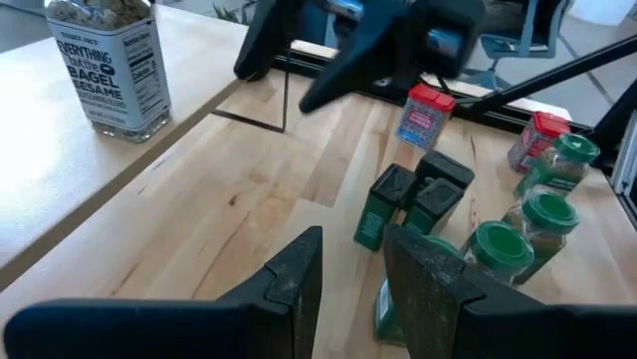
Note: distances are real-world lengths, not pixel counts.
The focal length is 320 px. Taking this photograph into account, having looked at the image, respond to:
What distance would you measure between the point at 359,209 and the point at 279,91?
31.3 cm

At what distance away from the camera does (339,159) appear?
477 millimetres

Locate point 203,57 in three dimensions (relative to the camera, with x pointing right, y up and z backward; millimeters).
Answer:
(-121, 130, -333)

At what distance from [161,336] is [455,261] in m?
0.063

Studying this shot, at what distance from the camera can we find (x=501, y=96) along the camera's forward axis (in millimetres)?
574

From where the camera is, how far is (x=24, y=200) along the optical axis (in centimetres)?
17.5

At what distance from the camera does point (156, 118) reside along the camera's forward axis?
230mm

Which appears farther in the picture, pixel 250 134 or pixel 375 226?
pixel 250 134

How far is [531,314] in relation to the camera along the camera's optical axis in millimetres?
41

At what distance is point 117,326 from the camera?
0.035 metres

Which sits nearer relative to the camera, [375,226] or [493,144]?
[375,226]

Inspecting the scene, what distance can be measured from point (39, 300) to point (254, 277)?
321 mm

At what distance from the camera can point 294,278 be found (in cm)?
6.7

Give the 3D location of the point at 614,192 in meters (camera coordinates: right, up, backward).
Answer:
(0.467, -0.017, -0.506)

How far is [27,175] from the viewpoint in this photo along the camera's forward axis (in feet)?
0.620

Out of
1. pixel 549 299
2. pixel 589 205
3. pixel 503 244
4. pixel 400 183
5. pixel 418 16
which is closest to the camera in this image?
pixel 418 16

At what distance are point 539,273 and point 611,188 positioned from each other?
0.907 ft

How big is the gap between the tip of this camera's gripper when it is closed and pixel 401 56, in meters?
0.138

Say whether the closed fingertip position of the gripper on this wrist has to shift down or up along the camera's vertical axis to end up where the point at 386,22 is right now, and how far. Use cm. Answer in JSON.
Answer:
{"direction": "up", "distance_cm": 10.7}

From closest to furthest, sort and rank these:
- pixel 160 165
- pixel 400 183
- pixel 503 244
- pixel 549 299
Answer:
pixel 503 244, pixel 400 183, pixel 549 299, pixel 160 165

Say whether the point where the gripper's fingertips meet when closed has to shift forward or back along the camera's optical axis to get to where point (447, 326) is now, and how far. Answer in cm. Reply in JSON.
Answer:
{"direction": "back", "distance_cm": 4.6}

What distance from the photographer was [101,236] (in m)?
0.331

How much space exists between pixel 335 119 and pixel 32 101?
402mm

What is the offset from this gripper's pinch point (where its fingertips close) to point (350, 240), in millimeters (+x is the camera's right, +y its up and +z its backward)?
(24, -47, -259)

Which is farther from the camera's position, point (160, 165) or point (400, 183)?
point (160, 165)

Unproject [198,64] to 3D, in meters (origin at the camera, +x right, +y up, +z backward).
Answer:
(-0.122, 0.118, -0.320)

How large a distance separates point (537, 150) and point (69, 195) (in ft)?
1.824
